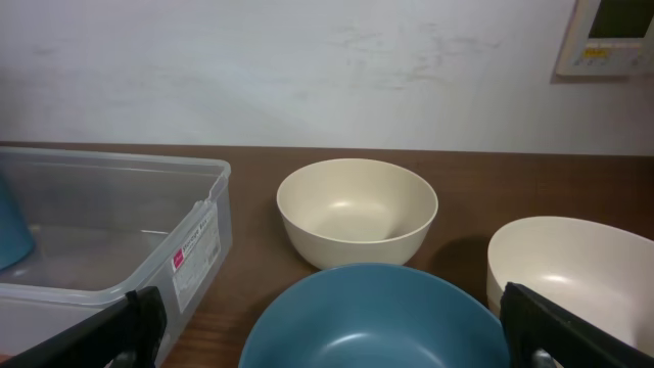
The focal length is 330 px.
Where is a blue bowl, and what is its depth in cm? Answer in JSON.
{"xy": [371, 315], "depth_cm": 26.4}
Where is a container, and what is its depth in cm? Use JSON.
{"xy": [126, 213], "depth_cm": 38.9}
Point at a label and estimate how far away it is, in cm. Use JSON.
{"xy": [194, 259], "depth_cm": 28.0}
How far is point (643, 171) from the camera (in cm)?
55.1
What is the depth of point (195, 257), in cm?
28.1
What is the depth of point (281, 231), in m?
0.408
